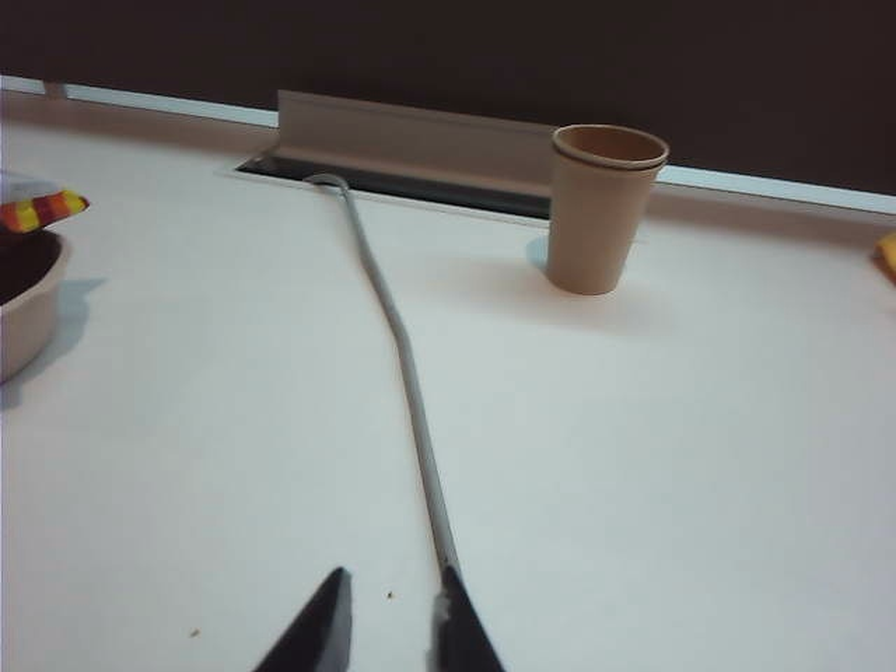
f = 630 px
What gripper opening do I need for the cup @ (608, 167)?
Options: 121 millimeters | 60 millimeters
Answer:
60 millimeters
